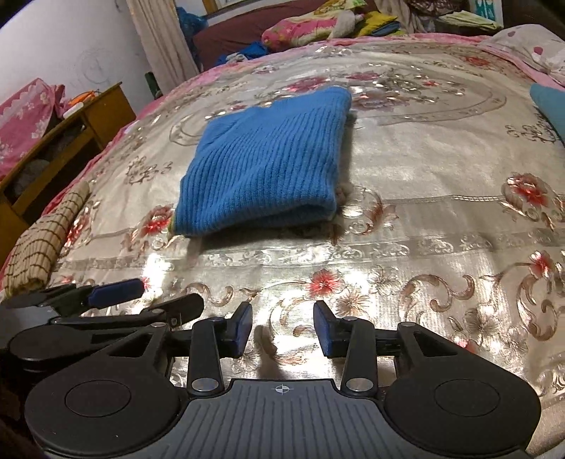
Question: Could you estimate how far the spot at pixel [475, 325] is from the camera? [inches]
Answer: 5 in

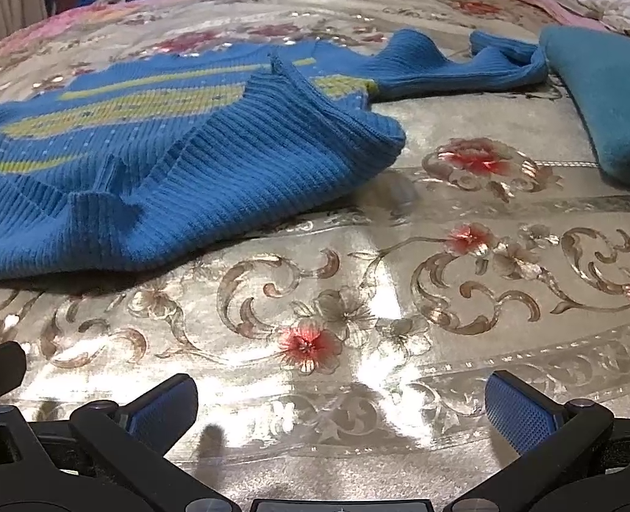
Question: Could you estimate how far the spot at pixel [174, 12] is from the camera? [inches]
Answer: 31 in

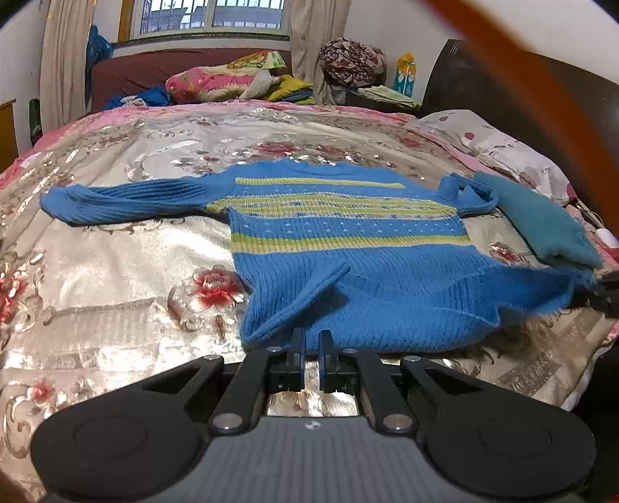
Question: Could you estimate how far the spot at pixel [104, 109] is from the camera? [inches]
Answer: 61 in

